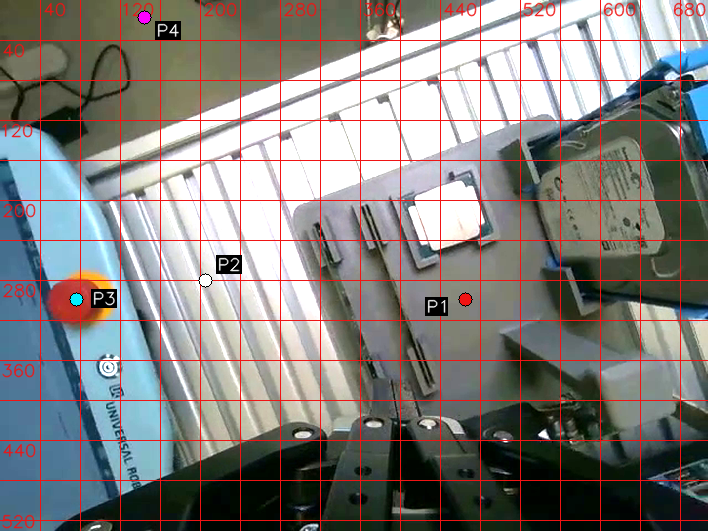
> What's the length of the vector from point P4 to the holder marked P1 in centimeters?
127.0 cm
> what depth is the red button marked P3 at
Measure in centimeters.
27.9 cm
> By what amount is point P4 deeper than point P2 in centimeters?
82.2 cm
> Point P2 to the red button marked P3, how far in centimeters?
8.8 cm
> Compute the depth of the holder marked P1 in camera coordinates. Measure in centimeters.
32.6 cm
